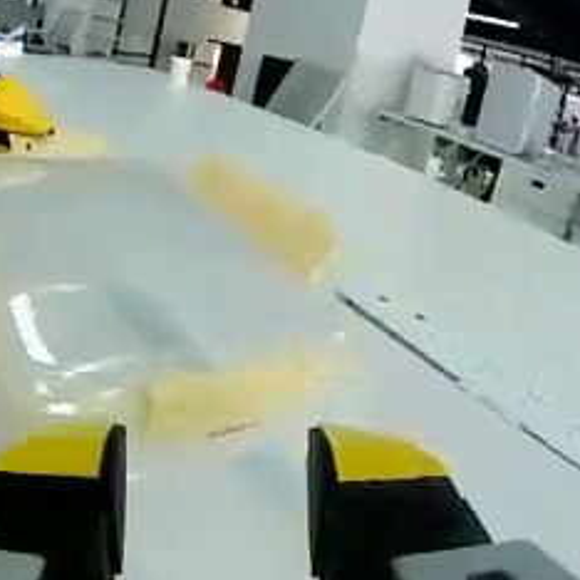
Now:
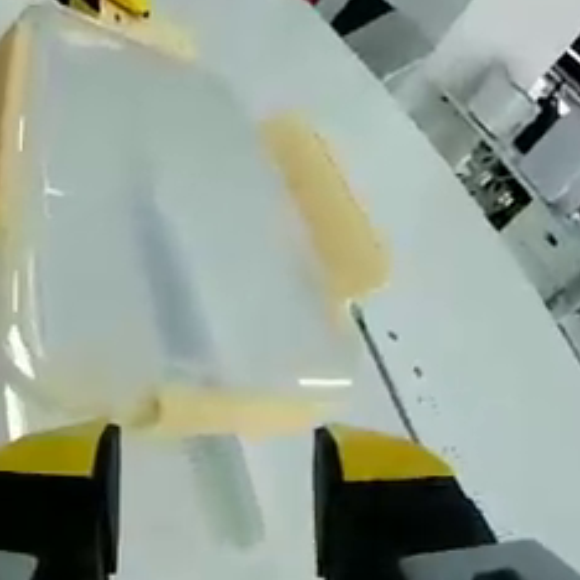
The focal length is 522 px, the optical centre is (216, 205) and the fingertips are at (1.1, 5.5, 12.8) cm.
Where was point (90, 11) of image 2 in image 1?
[4, 149]
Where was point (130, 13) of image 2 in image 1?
[37, 137]
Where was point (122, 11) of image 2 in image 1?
[30, 137]
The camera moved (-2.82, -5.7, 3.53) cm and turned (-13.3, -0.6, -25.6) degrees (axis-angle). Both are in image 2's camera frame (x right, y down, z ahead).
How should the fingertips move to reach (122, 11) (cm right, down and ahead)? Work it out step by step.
Match in image 1: (30, 137)
Lens distortion: significant, but it mostly cancels in the depth
With the camera's turn undone = (30, 137) rotated by (13.3, 0.6, 25.6) degrees = (101, -69)
Parallax in y = -69 - 11 = -80 px
Pixels from centre = -69 - 205 = -274 px
Depth = (focal length * move down - pixels from centre * move ahead) / parallax = (522 * (-5.7) - (-274) * 3.53) / (-80) = (-2975.4 - (-967.22)) / (-80) = -2008.18 / (-80) = 25.1 cm
Right of the camera ~ -4.8 cm
Down from the camera ~ -9.9 cm
Offset = (right, down, depth) - fingertips = (-4.8, -9.9, 25.1) - (1.1, 5.5, 12.8) = (-5.9, -15.4, 12.3) cm
If I closed now, would that point be between the fingertips? no
